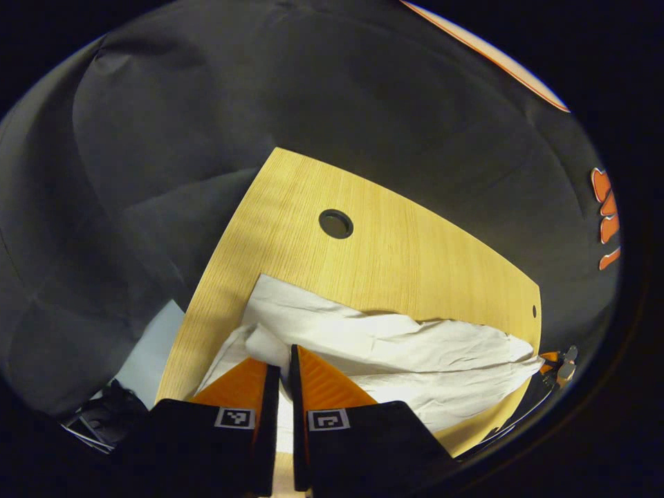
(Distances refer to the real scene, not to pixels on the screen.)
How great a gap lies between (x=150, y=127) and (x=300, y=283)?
315 mm

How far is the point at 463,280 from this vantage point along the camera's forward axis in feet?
1.340

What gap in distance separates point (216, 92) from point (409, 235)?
408 mm

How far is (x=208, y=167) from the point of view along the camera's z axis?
307mm

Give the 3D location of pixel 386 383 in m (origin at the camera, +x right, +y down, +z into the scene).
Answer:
(0.082, 0.193, 0.229)

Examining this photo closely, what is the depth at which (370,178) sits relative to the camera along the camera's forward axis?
0.405 meters

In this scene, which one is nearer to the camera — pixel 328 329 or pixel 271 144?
pixel 328 329

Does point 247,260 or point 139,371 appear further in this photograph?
point 139,371

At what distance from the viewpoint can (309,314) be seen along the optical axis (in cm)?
24.8

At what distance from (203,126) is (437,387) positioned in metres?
0.589

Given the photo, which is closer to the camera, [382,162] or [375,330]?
[375,330]

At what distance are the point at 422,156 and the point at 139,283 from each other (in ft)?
2.138

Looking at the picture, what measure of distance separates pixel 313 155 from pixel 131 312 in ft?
2.033

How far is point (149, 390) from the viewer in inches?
18.94

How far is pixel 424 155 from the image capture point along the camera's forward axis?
312 millimetres

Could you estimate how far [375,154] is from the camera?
13.42 inches

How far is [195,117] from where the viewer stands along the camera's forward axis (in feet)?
0.672

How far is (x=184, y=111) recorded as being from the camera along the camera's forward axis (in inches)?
7.26

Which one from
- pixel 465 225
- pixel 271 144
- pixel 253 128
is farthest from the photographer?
pixel 465 225

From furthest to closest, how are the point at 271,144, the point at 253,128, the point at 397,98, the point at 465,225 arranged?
the point at 465,225, the point at 271,144, the point at 253,128, the point at 397,98

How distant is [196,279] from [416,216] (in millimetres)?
547

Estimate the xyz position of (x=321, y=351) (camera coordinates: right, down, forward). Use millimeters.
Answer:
(-7, 136, 231)

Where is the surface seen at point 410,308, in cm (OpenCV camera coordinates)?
(12.5, 10.1, 31.6)
